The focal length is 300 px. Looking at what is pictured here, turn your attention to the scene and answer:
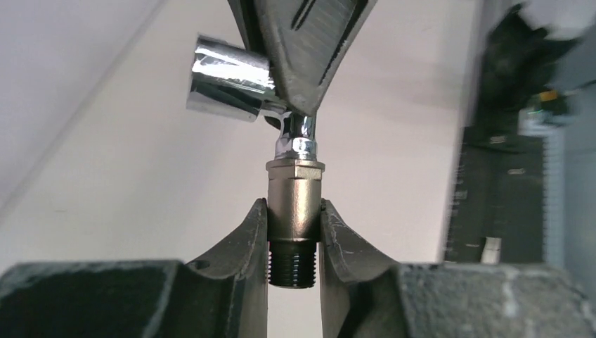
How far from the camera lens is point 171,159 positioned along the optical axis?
0.51 metres

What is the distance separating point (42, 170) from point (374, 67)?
0.63m

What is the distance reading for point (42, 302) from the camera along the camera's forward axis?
0.03 m

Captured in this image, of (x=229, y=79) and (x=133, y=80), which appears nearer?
(x=229, y=79)

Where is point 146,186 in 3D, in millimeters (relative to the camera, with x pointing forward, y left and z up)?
(498, 253, -27)

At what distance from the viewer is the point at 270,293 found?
1.322 feet

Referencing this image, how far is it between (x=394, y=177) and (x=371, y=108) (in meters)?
0.13

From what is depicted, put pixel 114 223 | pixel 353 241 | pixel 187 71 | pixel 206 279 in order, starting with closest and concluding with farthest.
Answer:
pixel 206 279, pixel 353 241, pixel 114 223, pixel 187 71

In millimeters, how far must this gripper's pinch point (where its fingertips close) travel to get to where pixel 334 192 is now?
308

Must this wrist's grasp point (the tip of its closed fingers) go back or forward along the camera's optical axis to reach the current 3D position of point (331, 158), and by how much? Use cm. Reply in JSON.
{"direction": "forward", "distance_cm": 32.9}

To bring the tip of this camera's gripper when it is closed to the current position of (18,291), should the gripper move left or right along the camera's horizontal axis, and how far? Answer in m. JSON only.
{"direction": "left", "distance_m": 0.029}

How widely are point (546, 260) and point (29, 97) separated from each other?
0.86m

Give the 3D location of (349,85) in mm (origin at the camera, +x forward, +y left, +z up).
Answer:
(535, -89, 150)

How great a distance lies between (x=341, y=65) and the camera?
557 mm

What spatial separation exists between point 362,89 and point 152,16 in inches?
20.73

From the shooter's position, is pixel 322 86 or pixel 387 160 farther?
pixel 387 160

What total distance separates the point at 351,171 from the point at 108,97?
501 millimetres

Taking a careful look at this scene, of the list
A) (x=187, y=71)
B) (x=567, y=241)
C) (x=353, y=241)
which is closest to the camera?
(x=353, y=241)

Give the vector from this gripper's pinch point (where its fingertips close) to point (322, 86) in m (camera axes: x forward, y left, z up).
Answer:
(-0.023, -0.011, 0.052)

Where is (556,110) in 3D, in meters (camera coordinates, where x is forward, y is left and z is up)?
(0.461, -0.397, 0.092)

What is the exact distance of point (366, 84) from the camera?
53.1cm

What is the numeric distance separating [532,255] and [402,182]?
18.2 cm

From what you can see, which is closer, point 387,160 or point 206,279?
point 206,279

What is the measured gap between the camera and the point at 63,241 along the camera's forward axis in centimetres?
47.4

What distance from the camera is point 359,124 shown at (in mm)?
498

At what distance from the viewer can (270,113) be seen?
0.13 meters

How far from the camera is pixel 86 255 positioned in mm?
459
